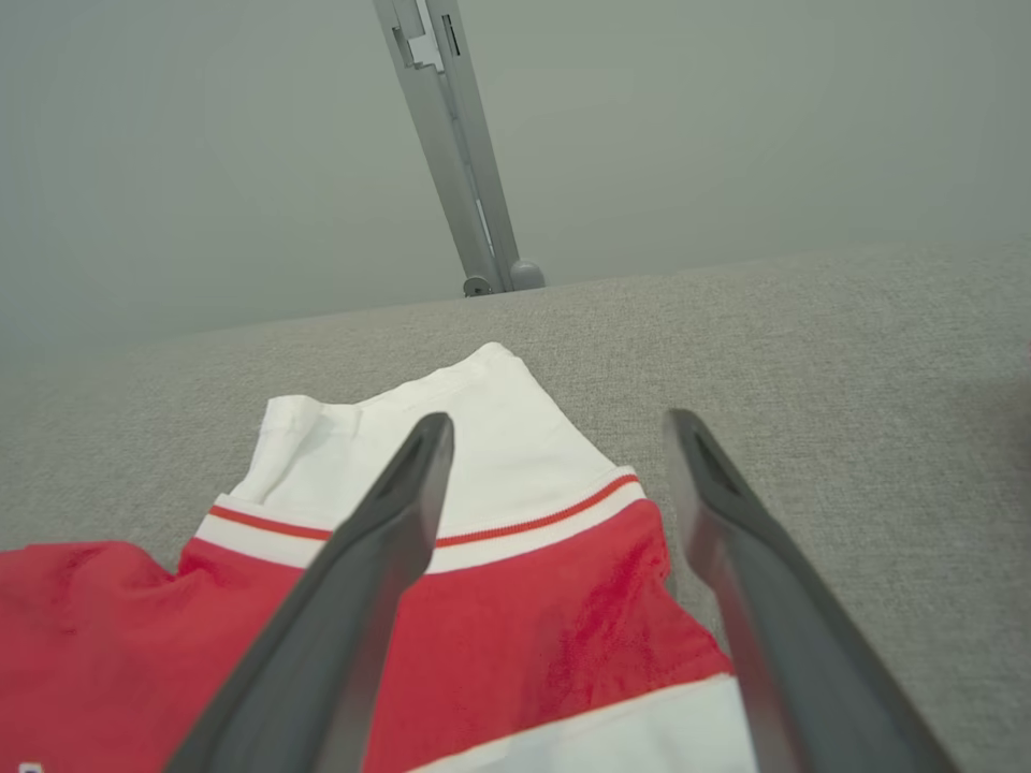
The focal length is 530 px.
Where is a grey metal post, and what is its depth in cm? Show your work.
Location: (441, 139)
Opposite edges: (424, 154), (489, 134)
Span in pixels = sqrt((489 - 424)**2 + (154 - 134)**2) = 68 px
Actual span ~ 7.4 cm
Distance = focal length * actual span / span in pixels = 530 * 7.4 / 68 = 57.7 cm
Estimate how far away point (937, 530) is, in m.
0.156
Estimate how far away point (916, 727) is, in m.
0.052
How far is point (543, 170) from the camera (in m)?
0.581
